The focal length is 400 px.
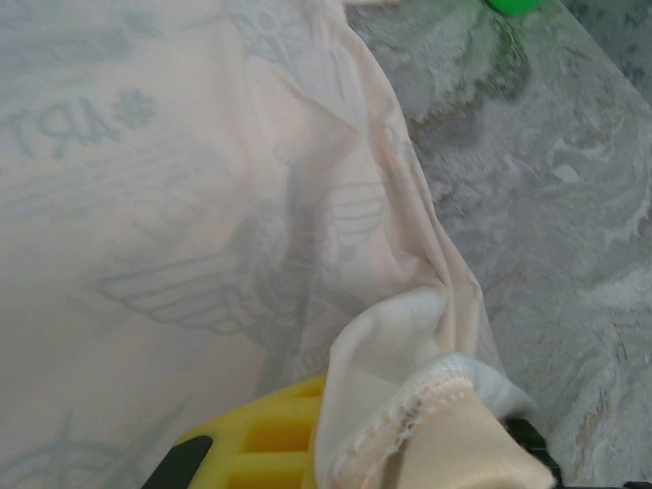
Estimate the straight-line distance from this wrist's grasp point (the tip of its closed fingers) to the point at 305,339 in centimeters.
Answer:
12.5

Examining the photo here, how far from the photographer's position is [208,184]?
22.2 cm

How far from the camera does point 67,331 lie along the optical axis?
0.572ft

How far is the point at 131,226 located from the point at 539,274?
28.3 cm

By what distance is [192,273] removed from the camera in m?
0.203

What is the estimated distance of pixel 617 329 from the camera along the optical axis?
322 mm

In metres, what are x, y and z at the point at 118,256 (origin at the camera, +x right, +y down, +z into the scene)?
(-0.103, 0.005, 0.192)

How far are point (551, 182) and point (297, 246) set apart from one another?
0.823 feet

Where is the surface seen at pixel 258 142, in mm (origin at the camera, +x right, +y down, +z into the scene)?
(-44, -63, 244)

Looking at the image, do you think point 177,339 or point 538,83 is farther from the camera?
point 538,83

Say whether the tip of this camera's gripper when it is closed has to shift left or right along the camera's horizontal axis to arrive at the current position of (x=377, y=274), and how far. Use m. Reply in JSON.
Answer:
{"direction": "right", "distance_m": 0.027}

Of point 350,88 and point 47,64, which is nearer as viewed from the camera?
point 47,64

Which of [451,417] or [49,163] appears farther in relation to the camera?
[49,163]

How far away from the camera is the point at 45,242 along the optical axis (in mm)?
181

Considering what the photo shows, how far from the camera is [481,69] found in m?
0.363

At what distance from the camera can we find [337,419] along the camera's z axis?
2.76 inches

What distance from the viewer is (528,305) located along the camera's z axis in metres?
0.291

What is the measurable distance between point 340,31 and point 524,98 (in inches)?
7.52

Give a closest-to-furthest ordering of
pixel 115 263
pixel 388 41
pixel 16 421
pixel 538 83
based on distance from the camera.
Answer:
pixel 16 421
pixel 115 263
pixel 388 41
pixel 538 83

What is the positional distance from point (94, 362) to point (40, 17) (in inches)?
7.41

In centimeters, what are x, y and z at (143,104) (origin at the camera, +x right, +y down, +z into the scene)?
(-10.5, -7.9, 22.2)

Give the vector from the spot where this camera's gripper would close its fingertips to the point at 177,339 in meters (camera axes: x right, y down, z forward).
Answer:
(-0.075, 0.010, 0.098)

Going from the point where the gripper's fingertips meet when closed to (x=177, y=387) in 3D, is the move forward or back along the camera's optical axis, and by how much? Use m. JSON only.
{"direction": "forward", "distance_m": 0.091}

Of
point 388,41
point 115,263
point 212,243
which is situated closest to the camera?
point 115,263

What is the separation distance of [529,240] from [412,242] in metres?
0.118

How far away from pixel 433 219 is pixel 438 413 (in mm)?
213

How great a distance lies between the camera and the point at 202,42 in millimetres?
252
